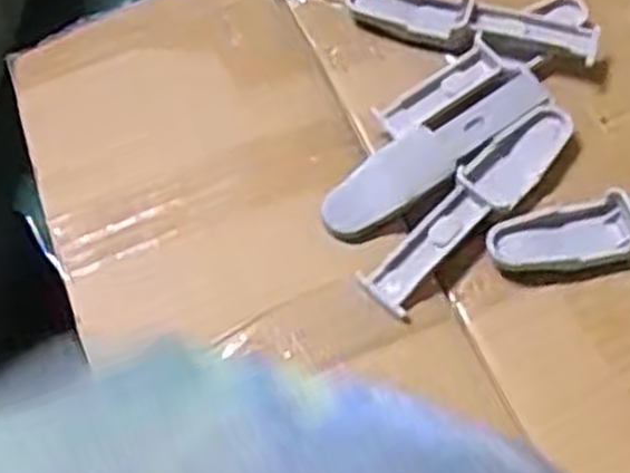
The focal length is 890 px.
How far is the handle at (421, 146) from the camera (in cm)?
33.2
